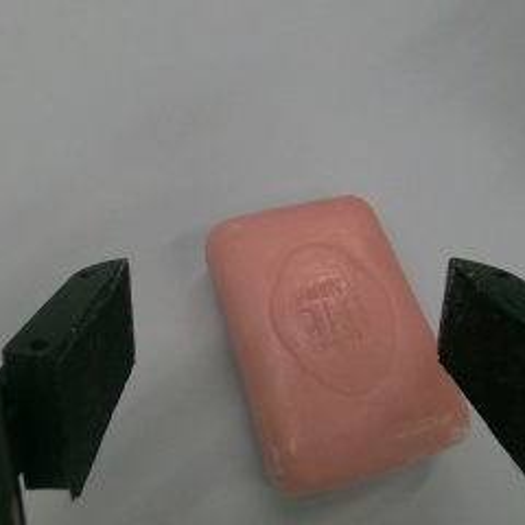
**Give me a length estimate for the soap bar at pixel (x=357, y=403).
A: 75 millimeters B: 126 millimeters C: 26 millimeters D: 44 millimeters**
A

**Planning a pinch grasp: is the soap bar at pixel (x=357, y=403) narrower than the 97 millimeters finger gap?
A: No B: Yes**
B

**Depth estimate for the soap bar at pixel (x=357, y=403), please.
A: 63 millimeters B: 116 millimeters C: 213 millimeters**
B

